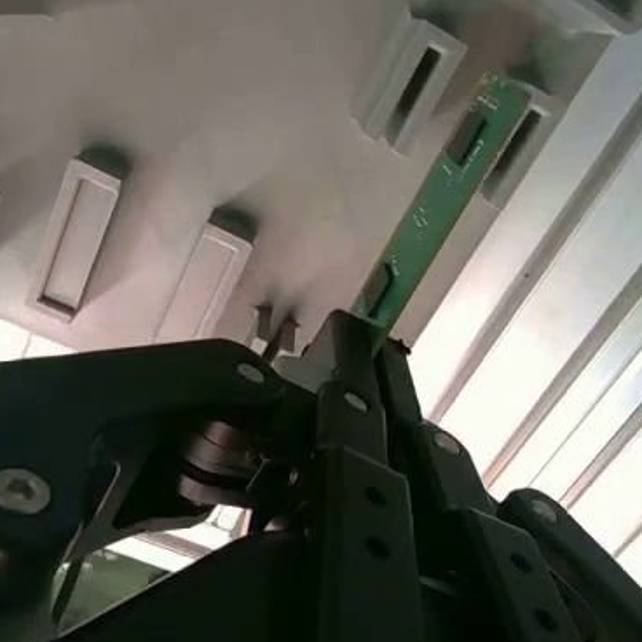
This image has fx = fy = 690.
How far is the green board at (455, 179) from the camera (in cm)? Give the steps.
Actual span: about 6.1 cm
Opposite edges: (374, 321), (512, 82)
Span in pixels = sqrt((512 - 374)^2 + (321 - 82)^2) = 276 px
Depth = focal length * actual span / span in pixels = 690 * 6.1 / 276 = 15.2 cm
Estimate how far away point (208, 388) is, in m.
0.108
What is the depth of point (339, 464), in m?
0.097
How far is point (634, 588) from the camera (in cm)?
11.1
